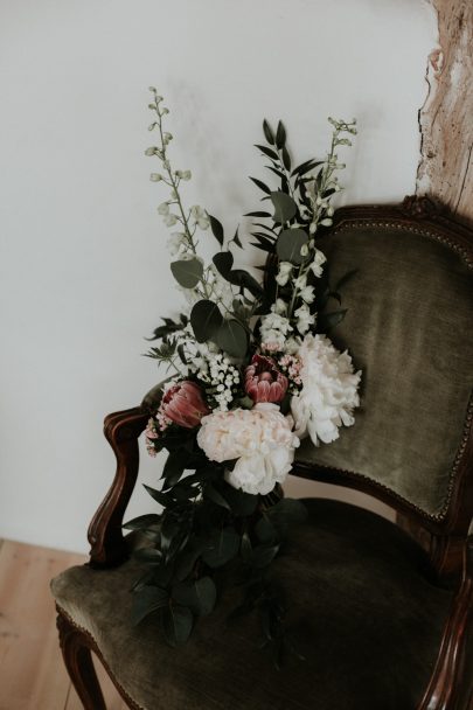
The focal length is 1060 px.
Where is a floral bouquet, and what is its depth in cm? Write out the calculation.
Position in the image: (242, 391)
Edge pixels: (186, 639), (279, 125)
Size in the image = √((279 − 186)² + (639 − 125)²) = 522 px
True size ≈ 71.5 cm
Distance = focal length × true size / size in the image = 1060 × 71.5 / 522 = 145.2 cm
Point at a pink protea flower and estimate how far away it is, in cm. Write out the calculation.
Position in the image: (265, 381)
Edge pixels: (252, 356), (276, 402)
Size in the image = √((276 − 252)² + (402 − 356)²) = 52 px
True size ≈ 6.8 cm
Distance = focal length × true size / size in the image = 1060 × 6.8 / 52 = 138.6 cm
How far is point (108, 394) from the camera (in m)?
1.92
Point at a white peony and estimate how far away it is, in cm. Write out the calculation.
Position in the image: (325, 390)
Edge pixels: (324, 441), (325, 335)
Size in the image = √((325 − 324)² + (441 − 335)²) = 106 px
True size ≈ 14.5 cm
Distance = focal length × true size / size in the image = 1060 × 14.5 / 106 = 145.0 cm
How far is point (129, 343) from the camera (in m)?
1.84
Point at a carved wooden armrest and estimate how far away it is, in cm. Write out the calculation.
Position in the image: (118, 489)
Edge pixels: (103, 566), (131, 409)
Size in the image = √((131 − 103)² + (566 − 409)²) = 159 px
True size ≈ 23.1 cm
Distance = focal length × true size / size in the image = 1060 × 23.1 / 159 = 154.0 cm
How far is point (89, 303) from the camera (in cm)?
180.9
